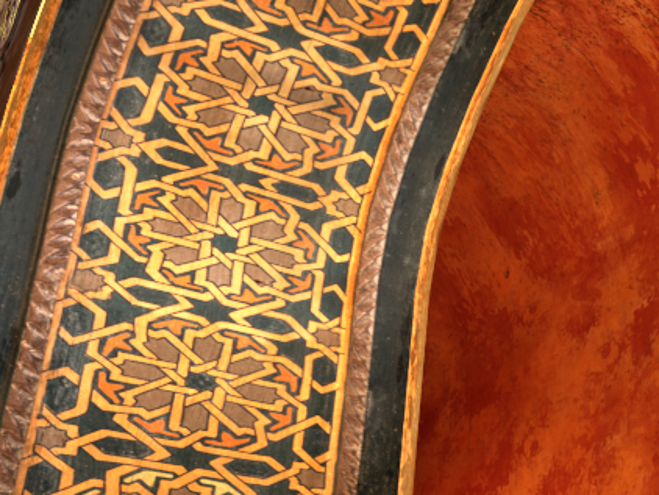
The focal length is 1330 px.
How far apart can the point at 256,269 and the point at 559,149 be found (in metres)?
3.52

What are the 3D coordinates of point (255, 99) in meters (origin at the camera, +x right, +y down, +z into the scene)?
(-0.19, -0.39, 3.79)

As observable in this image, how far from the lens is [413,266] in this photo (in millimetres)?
3940

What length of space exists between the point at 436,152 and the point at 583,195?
10.3ft

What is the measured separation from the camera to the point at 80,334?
3.49m

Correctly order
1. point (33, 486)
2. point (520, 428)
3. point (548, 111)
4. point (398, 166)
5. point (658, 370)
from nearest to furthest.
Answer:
point (33, 486)
point (398, 166)
point (658, 370)
point (548, 111)
point (520, 428)

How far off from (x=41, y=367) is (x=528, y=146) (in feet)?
13.5

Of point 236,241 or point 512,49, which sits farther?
point 512,49

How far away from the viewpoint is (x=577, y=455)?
6.74 metres

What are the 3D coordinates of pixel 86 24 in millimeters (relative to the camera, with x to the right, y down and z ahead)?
(-566, -544, 3635)

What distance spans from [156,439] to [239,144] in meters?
0.82

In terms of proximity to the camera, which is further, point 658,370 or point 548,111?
point 548,111

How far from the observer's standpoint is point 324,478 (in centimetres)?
360

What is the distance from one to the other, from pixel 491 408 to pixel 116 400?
4484 mm

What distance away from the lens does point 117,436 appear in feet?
11.3

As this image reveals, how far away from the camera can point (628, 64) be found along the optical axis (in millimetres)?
6348

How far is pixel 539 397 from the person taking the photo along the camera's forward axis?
7.24 metres

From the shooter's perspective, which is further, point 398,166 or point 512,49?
point 512,49

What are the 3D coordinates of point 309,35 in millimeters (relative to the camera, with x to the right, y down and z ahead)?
(-50, -567, 3779)

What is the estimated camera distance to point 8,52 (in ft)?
12.7

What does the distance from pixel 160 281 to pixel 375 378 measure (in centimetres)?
61

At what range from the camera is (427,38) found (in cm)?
385

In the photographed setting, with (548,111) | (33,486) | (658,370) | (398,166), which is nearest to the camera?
(33,486)
